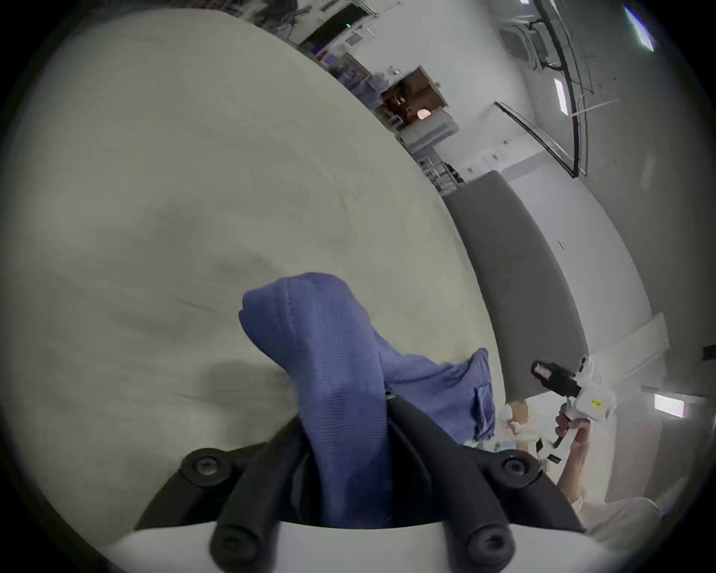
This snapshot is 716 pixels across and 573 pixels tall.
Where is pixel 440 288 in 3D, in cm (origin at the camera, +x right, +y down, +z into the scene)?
(20.0, 0.4, 49.0)

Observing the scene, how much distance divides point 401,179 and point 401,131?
7327 millimetres

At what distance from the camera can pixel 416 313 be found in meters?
0.336

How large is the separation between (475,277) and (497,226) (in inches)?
14.67

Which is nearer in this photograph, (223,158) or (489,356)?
(223,158)

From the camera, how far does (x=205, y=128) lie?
138mm

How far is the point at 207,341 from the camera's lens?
106 millimetres

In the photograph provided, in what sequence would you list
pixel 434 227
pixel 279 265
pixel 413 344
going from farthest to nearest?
pixel 434 227
pixel 413 344
pixel 279 265

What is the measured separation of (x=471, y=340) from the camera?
571mm

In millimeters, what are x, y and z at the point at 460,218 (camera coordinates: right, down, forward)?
(717, -480, 1330)

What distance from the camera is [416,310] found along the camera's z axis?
0.341 meters

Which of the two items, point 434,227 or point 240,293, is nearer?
point 240,293

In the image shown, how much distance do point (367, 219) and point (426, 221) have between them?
39.7cm

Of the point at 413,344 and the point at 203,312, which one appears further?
the point at 413,344

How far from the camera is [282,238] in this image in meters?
0.181

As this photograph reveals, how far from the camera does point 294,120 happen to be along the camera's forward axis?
27.2 cm

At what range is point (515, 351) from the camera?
0.864 m

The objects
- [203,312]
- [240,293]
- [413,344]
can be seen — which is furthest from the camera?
[413,344]

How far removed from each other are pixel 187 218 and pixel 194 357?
9.6cm

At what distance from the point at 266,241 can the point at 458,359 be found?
1.440ft

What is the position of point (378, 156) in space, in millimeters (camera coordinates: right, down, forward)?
(59, -387, 548)

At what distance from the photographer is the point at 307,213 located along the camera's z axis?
218mm

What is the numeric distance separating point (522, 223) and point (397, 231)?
1.122 m
